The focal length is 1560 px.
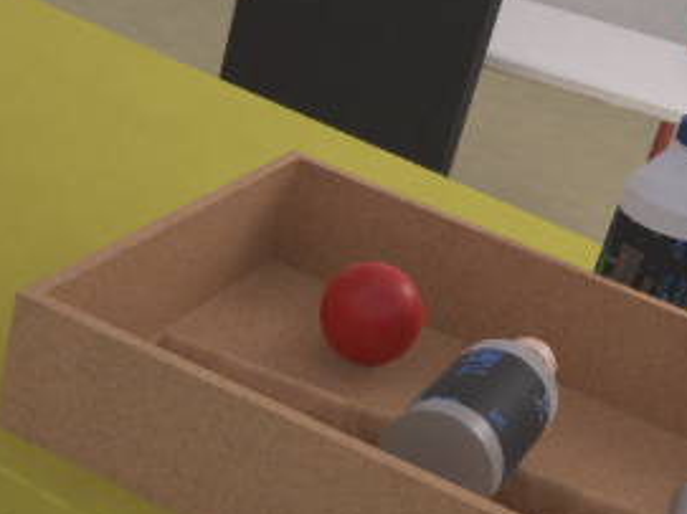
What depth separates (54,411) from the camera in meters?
0.744

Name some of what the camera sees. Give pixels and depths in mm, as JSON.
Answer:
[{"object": "bottle", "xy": [480, 413], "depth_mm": 720}]

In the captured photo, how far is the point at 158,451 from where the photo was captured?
0.725m

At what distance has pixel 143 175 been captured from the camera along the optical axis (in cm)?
108.9

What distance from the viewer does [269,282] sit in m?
0.980

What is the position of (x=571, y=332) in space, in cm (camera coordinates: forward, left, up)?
(94.0, -13.7, -4.6)

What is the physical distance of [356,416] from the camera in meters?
0.806

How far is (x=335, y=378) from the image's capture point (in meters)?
0.888

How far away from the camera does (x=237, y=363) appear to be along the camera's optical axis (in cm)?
82.1

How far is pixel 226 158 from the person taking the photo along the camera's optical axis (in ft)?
3.798
